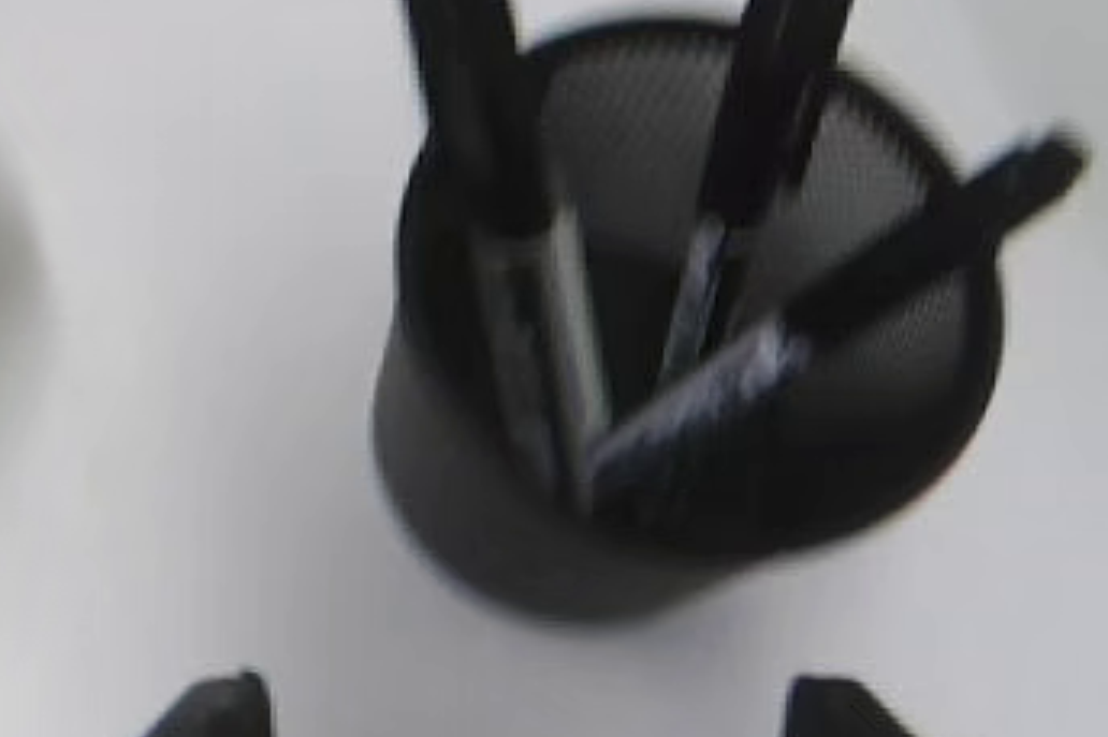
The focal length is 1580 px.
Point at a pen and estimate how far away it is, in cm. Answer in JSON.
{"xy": [793, 24], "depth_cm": 20.4}
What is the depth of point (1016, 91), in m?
0.339
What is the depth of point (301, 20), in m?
0.319
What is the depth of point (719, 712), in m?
0.291
